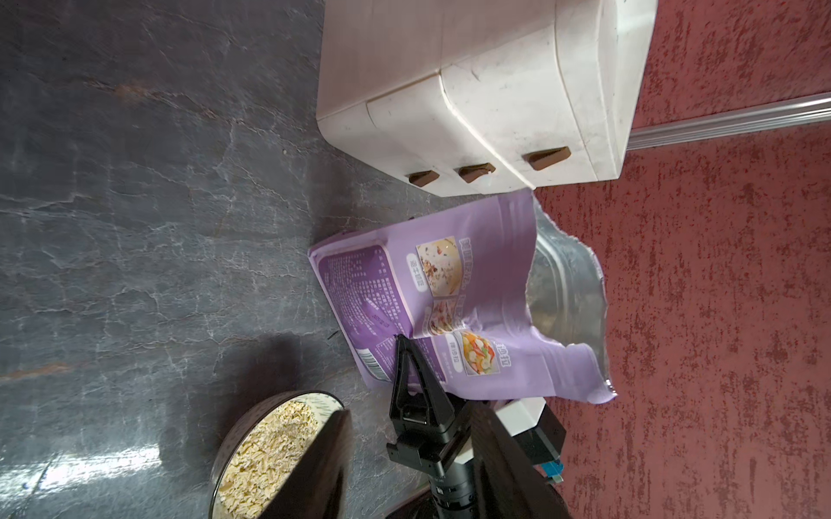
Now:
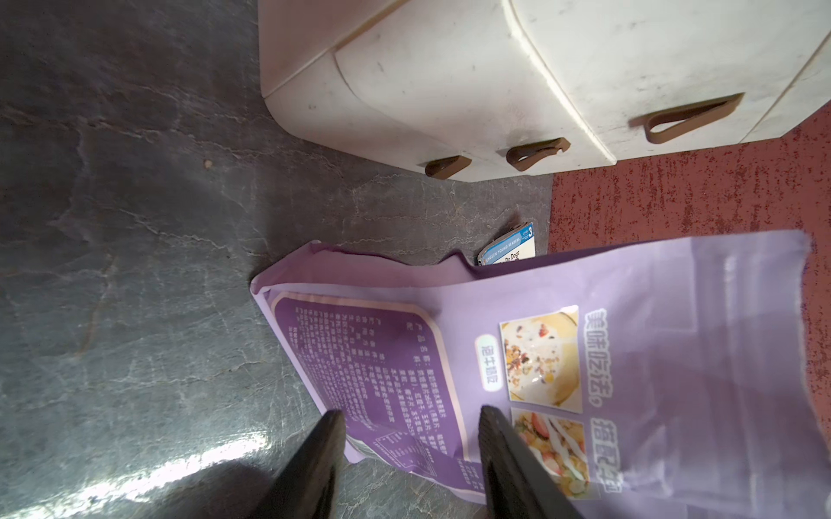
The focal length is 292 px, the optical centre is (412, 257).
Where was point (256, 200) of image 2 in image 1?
[306, 177]
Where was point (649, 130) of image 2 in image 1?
[532, 163]
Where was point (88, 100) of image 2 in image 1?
[237, 110]
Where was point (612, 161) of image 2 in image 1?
[530, 185]
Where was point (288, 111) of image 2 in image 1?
[331, 129]
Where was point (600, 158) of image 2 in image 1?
[518, 181]
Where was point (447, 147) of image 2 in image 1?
[423, 163]
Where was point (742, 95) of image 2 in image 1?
[567, 147]
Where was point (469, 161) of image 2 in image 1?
[437, 175]
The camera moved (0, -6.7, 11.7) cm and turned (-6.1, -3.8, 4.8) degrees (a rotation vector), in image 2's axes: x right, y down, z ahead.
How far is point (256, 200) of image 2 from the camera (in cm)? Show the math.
Same point in image 1: (306, 177)
Lens distortion: small
Without the rotation = (306, 177) rotated by (6.1, 3.8, -4.8) degrees = (317, 153)
Shift in x = 317 - 256 = 61 px
Pixels from centre = 317 - 412 = -95 px
Depth = (focal length · move right - pixels from centre · move ahead) / shift = (292 · 0 - (-95) · 11.7) / 61 = (0 - (-1111.5)) / 61 = 1111.5 / 61 = 18.2 cm
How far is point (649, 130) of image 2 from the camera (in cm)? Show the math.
Same point in image 1: (532, 163)
Lens distortion: small
Without the rotation = (532, 163) rotated by (6.1, 3.8, -4.8) degrees = (551, 112)
Shift in x = 551 - 649 = -98 px
Pixels from centre = 551 - 412 = 139 px
Depth = (focal length · move right - pixels from centre · move ahead) / shift = (292 · 0 - 139 · 11.7) / (-98) = (0 - 1626.3) / (-98) = -1626.3 / (-98) = 16.6 cm
